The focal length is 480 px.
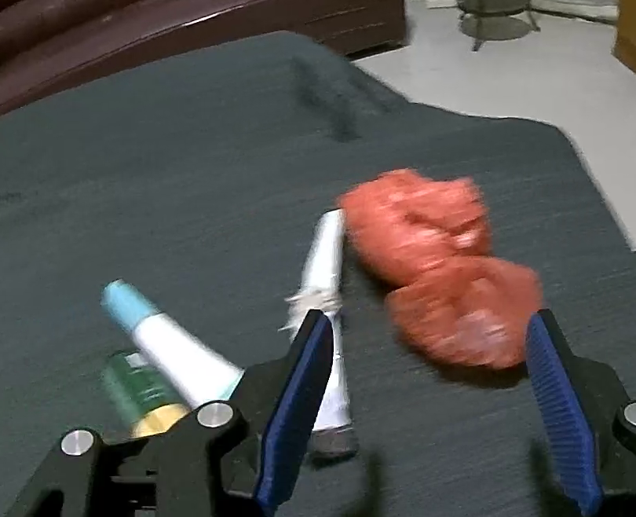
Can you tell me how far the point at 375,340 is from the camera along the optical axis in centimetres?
19.2

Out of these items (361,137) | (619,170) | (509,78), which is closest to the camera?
(361,137)

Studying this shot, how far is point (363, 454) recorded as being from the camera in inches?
6.34

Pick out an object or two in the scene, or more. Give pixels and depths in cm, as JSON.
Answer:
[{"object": "twisted white wrapper", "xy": [325, 262], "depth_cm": 20.9}, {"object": "dark-clothed table", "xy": [117, 183], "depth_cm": 30.3}, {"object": "metal plant stand", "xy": [496, 5], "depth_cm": 155.3}, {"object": "pale blue cap", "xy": [128, 306], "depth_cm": 21.3}, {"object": "crumpled red plastic bag", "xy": [445, 277], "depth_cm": 16.6}]

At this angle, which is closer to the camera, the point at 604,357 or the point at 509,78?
the point at 604,357

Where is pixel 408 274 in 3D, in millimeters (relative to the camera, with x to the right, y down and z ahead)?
(33, 6, 176)

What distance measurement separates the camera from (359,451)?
16.2 centimetres

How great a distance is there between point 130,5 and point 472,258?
6.302 ft

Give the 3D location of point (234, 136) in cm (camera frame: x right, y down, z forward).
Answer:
(-6.7, -9.2, 36.4)

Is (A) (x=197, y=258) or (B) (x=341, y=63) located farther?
(B) (x=341, y=63)

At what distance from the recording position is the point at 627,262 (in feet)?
0.596

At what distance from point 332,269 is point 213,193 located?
0.106 metres

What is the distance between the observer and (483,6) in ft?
5.027

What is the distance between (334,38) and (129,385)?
161.0 centimetres

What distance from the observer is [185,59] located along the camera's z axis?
0.467 m

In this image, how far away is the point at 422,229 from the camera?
0.175 m

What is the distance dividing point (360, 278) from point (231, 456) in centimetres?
14.5

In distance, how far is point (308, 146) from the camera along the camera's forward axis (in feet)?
0.966
